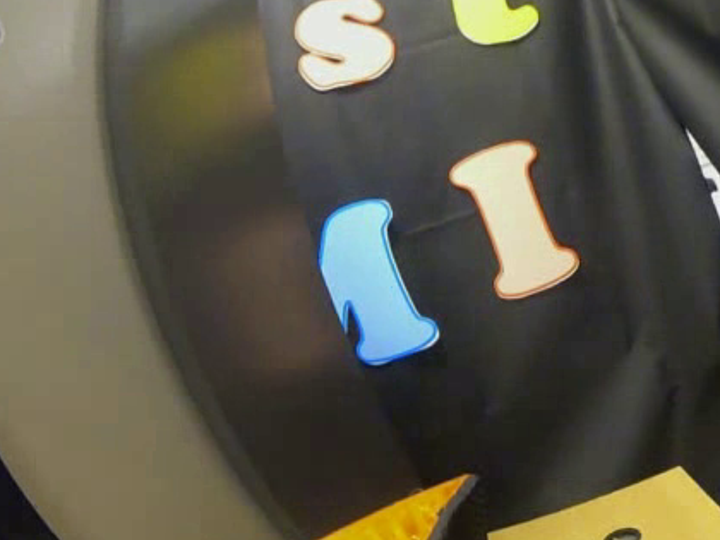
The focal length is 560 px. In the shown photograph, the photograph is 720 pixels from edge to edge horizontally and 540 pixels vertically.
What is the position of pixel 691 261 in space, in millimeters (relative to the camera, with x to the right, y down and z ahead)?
(569, -16, 824)

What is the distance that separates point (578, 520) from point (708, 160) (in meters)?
0.713

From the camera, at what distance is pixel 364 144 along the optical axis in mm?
982

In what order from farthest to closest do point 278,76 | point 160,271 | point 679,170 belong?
1. point 278,76
2. point 679,170
3. point 160,271

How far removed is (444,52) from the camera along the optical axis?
100.0 cm

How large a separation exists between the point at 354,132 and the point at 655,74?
56.4 centimetres

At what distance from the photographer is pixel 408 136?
98.8 centimetres

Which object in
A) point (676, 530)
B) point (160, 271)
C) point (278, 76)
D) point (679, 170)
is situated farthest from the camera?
point (278, 76)

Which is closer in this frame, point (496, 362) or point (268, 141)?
point (268, 141)

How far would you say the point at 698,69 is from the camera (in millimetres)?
712

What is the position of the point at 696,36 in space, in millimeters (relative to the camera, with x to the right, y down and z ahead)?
(497, -437, 682)

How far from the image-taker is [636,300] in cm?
93.7

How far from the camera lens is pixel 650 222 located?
0.898m

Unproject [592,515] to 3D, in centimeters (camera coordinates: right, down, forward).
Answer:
(32.1, 44.2, 72.6)

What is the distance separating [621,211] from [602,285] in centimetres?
16.5

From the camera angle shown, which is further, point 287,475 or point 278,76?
point 278,76

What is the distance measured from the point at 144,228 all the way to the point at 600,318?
2.847 ft

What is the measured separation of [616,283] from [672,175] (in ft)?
0.856

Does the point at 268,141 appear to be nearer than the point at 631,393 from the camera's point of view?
Yes

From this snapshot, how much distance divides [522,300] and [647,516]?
0.483 meters

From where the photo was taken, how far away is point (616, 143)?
92.8 cm

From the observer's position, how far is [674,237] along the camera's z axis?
33.56 inches

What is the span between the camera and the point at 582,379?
3.121 ft
